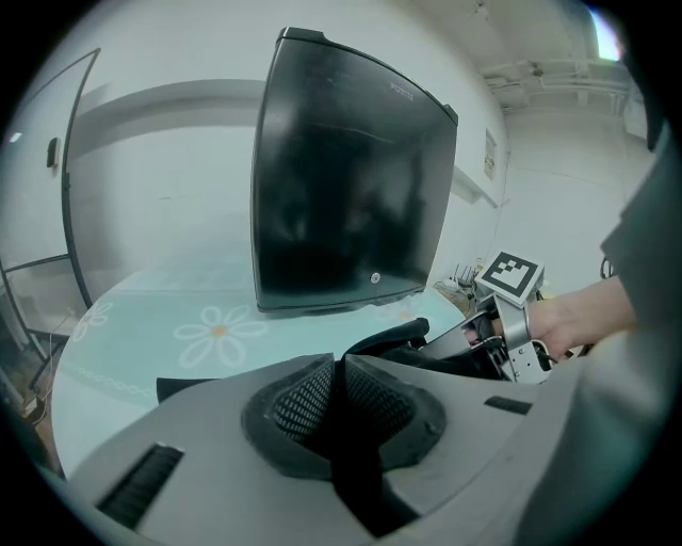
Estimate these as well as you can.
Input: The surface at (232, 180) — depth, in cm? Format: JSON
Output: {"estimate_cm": 49.3}
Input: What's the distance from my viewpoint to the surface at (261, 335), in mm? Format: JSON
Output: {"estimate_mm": 234}
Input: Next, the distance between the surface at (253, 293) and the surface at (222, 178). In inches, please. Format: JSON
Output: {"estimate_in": 19.5}
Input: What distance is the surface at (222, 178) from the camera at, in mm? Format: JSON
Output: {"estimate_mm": 473}
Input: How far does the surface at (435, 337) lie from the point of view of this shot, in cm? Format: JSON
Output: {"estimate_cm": 26.6}
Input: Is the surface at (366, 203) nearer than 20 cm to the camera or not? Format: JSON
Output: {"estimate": false}
